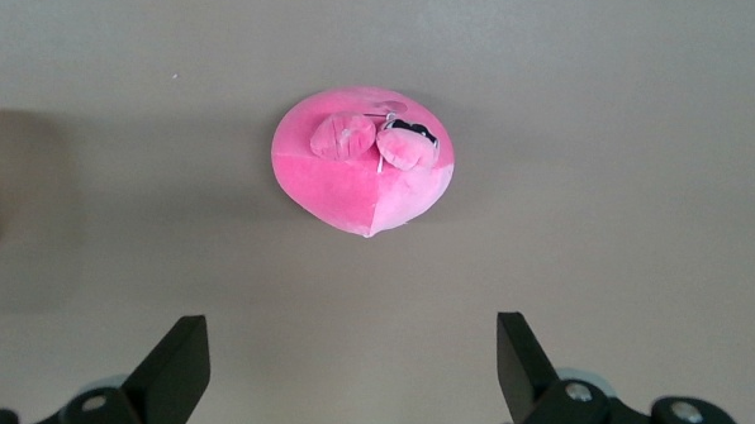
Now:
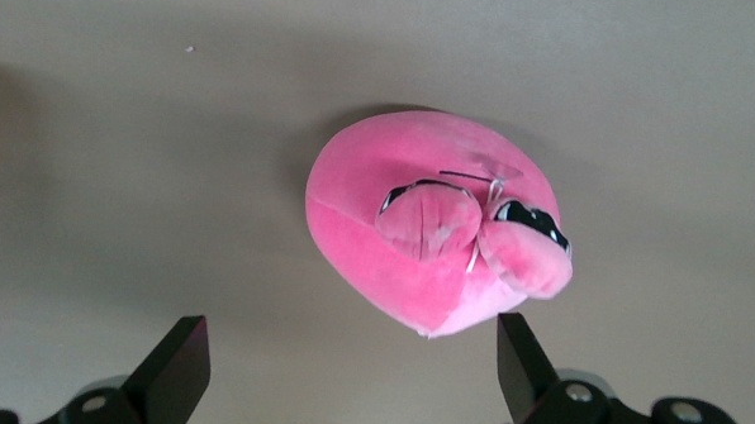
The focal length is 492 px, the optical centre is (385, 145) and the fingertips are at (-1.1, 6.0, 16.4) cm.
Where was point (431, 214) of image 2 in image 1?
[339, 125]
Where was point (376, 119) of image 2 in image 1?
[312, 97]
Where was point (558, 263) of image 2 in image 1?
[424, 146]
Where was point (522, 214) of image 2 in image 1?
[402, 124]
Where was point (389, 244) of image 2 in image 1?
[323, 158]
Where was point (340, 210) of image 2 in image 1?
[292, 154]
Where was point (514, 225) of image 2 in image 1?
[396, 129]
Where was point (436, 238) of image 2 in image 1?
[343, 137]
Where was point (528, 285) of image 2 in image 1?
[408, 162]
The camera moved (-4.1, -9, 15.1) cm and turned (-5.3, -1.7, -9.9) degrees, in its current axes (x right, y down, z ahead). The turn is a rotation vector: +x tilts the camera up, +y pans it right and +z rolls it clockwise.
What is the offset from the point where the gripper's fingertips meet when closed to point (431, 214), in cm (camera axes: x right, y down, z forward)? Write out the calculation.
In image 1: (339, 125)
Lens distortion: small
With the camera's turn undone = (339, 125) rotated by (5.3, 1.7, 9.9) degrees = (361, 73)
Shift in y = 73 - 214 = -141 px
Pixels from centre = 73 - 145 = -72 px
Depth = (focal length * move down - pixels from centre * move ahead) / shift = (492 * (-9) - (-72) * 15.1) / (-141) = (-4428 - (-1087.2)) / (-141) = -3340.8 / (-141) = 23.7 cm
Right of the camera = (x - centre x) * depth / focal length = (431 - 385) * 23.7 / 492 = 2.2 cm
Down from the camera = (y - centre y) * depth / focal length = (214 - 145) * 23.7 / 492 = 3.3 cm
Offset = (right, down, depth) - fingertips = (2.2, 3.3, 23.7) - (-1.1, 6.0, 16.4) = (3.3, -2.7, 7.3) cm
Between the fingers? no
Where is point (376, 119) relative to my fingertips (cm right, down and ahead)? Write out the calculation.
In image 1: (312, 97)
Lens distortion: small
With the camera's turn undone = (312, 97) rotated by (5.3, 1.7, 9.9) degrees = (339, 40)
Shift in y = 40 - 119 = -79 px
Pixels from centre = 40 - 145 = -105 px
Depth = (focal length * move down - pixels from centre * move ahead) / shift = (492 * (-9) - (-105) * 15.1) / (-79) = (-4428 - (-1585.5)) / (-79) = -2842.5 / (-79) = 36.0 cm
Right of the camera = (x - centre x) * depth / focal length = (376 - 385) * 36.0 / 492 = -0.7 cm
Down from the camera = (y - centre y) * depth / focal length = (119 - 145) * 36.0 / 492 = -1.9 cm
Offset = (right, down, depth) - fingertips = (-0.7, -1.9, 36.0) - (-1.1, 6.0, 16.4) = (0.4, -7.9, 19.6) cm
Between the fingers? no
